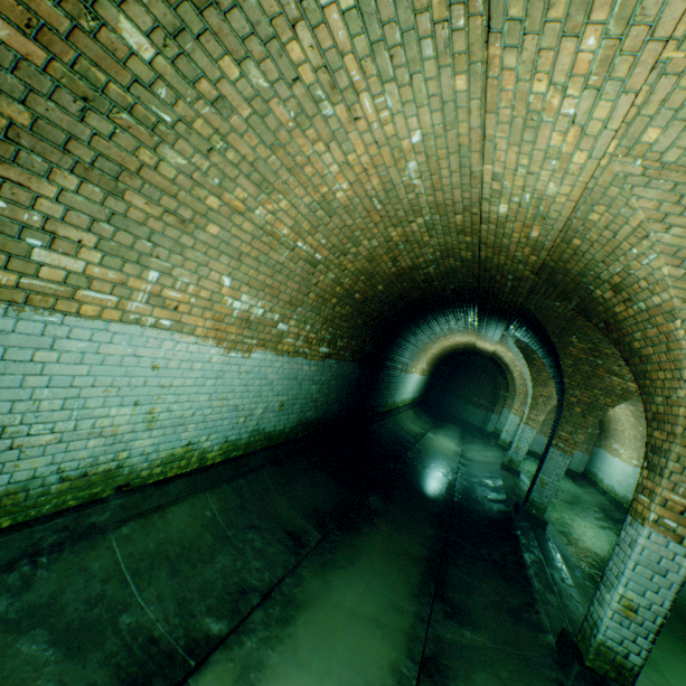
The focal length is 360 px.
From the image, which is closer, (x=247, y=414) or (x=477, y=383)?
(x=247, y=414)

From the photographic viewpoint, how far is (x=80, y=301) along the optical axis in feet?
7.88

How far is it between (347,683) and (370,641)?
623 millimetres

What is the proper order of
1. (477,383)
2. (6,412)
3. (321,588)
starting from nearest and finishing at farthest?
1. (6,412)
2. (321,588)
3. (477,383)

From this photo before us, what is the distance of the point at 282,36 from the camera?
6.60ft

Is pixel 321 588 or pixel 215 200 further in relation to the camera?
pixel 321 588

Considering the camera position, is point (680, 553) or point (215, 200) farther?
point (680, 553)

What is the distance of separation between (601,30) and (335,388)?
6658 millimetres

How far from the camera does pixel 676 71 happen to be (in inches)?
72.4

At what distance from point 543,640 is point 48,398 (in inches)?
227

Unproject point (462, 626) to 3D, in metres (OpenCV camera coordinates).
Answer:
(1.48, 3.51, 4.50)

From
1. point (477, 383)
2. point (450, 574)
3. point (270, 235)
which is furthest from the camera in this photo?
point (477, 383)

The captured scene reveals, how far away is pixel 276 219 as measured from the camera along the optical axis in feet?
11.3

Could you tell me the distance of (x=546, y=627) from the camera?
4613mm

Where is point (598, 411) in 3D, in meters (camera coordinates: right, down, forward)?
(5.65, 1.50, 8.02)

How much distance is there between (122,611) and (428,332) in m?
11.0

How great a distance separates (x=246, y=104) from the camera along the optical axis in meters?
2.32

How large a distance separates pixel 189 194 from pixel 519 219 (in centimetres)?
319

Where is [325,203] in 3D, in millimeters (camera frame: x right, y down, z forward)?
(-184, -1416, 3597)

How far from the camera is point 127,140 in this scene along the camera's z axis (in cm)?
210

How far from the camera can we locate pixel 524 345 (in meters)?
11.9

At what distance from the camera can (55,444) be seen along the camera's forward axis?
267 centimetres

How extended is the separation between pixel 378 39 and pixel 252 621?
4.87 m
